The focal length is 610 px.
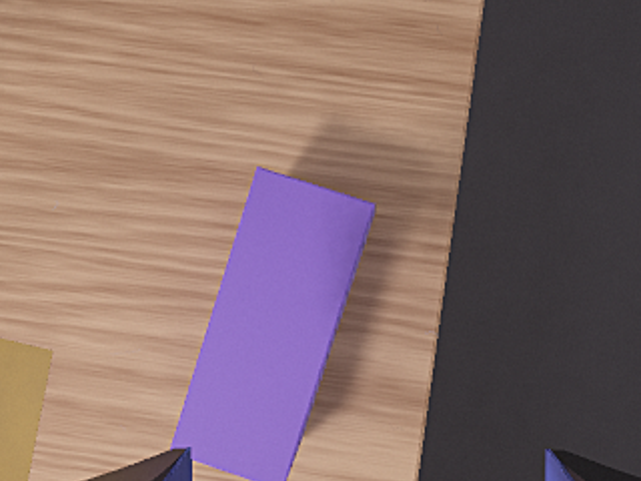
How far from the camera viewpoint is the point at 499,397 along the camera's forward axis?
1.21 m

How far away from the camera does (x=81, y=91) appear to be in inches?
12.45

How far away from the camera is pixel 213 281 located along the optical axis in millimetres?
311

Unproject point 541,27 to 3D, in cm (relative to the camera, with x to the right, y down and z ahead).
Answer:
(43.1, -41.4, 119.9)

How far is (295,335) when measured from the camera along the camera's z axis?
24.3cm

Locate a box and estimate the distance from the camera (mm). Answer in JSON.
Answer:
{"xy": [273, 327], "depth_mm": 243}

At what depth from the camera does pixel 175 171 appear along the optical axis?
0.31 metres

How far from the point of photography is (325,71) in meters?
0.30

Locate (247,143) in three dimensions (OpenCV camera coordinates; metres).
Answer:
(-0.036, -0.048, 0.308)

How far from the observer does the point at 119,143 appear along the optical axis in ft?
1.03

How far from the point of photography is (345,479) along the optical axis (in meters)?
0.30
